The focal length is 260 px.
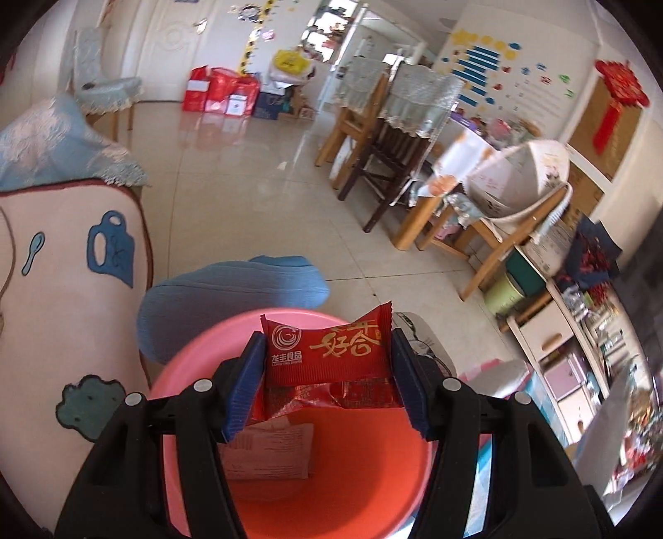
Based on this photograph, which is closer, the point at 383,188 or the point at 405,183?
the point at 405,183

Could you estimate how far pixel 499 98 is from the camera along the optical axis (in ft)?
4.319

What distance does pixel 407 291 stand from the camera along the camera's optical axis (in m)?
1.178

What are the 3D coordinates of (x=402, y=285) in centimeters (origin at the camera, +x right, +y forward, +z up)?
(36.6, 120.2, -7.0)

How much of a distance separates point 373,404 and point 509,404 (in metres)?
0.059

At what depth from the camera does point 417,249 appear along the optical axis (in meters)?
1.509

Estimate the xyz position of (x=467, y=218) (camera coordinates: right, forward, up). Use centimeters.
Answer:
(76.1, 121.0, 28.5)

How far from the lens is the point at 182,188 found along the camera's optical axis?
1.090 meters

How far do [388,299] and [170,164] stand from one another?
4.656 ft

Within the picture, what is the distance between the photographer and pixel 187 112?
186.9cm

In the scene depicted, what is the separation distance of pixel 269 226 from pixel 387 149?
2.422 ft

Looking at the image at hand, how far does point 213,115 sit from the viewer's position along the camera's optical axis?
1.992 metres

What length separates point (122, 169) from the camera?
388mm

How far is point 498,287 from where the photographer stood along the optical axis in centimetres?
134.5

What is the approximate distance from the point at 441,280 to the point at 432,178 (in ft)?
1.959

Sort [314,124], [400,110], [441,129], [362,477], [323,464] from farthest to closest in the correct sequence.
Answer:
[314,124] > [400,110] > [441,129] > [323,464] > [362,477]

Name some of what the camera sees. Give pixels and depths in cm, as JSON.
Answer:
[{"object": "pale packet", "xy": [265, 454], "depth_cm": 24.1}, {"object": "blue cushion", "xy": [232, 299], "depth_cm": 25.8}, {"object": "red snack wrapper", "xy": [327, 354], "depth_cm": 10.8}, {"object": "pink plastic bin", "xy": [340, 476], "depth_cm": 21.4}]

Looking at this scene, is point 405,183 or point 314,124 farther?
point 314,124
